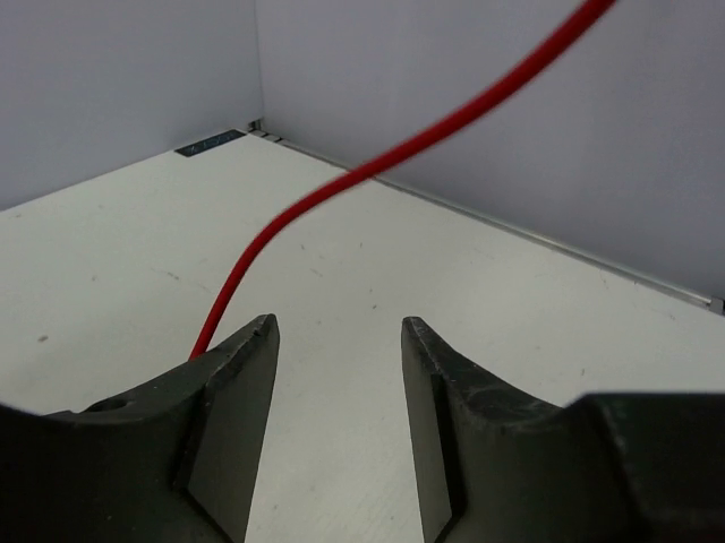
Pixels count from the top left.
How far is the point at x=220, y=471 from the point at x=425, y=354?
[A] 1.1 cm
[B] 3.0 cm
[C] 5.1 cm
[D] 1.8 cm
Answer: [C]
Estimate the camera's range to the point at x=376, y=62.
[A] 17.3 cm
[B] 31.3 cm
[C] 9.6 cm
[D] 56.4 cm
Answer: [D]
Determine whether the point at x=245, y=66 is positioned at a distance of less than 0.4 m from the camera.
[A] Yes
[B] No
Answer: [B]
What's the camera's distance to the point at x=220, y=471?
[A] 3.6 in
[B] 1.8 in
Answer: [A]
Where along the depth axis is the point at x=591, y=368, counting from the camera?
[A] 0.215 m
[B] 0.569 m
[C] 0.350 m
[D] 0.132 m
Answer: [C]
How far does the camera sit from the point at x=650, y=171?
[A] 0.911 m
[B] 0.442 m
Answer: [B]
